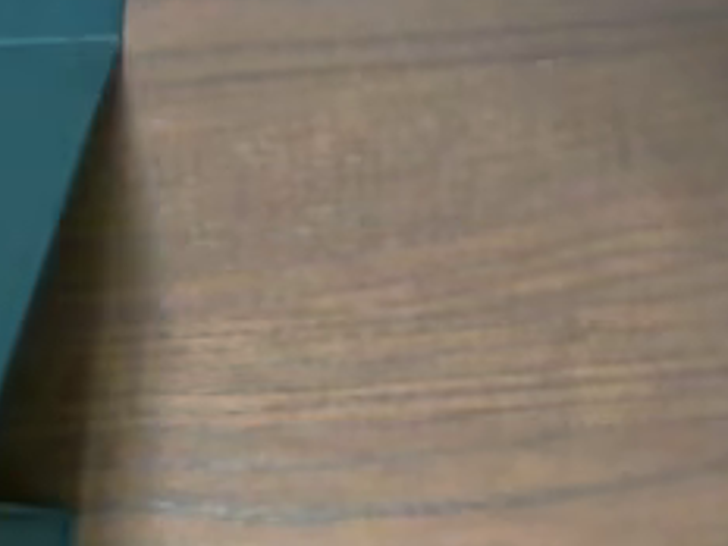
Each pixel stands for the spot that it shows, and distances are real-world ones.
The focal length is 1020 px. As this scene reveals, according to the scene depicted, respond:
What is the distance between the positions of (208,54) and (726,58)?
16.7 cm

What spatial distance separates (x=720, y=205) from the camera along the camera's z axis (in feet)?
1.073

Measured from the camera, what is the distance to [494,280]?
0.329m

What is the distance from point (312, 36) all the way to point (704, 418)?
0.177 m

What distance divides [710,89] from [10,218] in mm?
221

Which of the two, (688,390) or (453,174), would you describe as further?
(453,174)

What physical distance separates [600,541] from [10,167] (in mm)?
218

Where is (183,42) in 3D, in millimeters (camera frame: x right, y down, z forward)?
(-64, -80, 361)

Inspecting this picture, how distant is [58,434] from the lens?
0.332m

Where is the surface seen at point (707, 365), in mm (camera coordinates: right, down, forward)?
(102, 28, 316)

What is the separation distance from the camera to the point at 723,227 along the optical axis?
0.325 m

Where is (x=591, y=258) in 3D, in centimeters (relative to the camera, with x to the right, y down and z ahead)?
(6.9, -0.4, 32.7)

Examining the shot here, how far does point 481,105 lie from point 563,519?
13.4 cm

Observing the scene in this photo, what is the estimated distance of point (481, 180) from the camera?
33.7 centimetres

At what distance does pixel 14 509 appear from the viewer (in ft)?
0.913

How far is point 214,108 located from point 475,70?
88mm

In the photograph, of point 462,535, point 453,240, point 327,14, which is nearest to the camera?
point 462,535

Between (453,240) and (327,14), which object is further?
(327,14)

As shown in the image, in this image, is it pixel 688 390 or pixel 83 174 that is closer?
pixel 688 390

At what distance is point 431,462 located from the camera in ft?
1.040

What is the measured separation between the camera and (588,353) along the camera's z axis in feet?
1.051

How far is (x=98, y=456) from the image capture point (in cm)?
32.8

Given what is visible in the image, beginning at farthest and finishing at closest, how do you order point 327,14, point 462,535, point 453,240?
point 327,14 → point 453,240 → point 462,535
